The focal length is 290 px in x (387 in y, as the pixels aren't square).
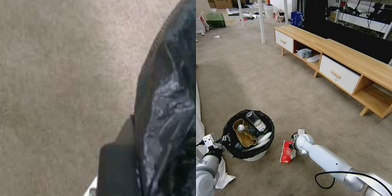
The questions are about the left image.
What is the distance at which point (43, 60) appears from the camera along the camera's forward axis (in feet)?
2.002

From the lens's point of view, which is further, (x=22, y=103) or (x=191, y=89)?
(x=22, y=103)

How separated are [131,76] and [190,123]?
577mm

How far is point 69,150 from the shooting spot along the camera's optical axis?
512 mm

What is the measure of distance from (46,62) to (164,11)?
0.448 meters

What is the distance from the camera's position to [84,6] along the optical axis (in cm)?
76.3

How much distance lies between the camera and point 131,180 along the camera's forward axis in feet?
0.322

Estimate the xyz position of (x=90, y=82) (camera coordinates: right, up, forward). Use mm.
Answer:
(-13, 23, 620)

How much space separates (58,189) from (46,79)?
7.32 inches

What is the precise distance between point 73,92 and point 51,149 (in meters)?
0.120

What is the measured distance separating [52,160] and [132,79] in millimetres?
270

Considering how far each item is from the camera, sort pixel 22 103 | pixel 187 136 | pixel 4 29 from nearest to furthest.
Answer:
pixel 187 136
pixel 22 103
pixel 4 29

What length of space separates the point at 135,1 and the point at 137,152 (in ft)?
2.605

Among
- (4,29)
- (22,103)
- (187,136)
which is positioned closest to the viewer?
(187,136)

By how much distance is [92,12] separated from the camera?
75.9 centimetres

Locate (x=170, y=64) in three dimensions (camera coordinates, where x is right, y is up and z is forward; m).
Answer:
(0.029, 0.010, 0.114)

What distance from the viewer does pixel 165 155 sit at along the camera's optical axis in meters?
0.097

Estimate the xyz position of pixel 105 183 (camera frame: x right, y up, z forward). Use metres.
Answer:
(0.003, -0.023, 0.100)

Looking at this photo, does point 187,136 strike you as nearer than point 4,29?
Yes

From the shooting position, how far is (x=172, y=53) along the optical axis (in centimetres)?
11.6

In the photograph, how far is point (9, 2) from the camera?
2.204 feet

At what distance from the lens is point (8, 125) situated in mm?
500
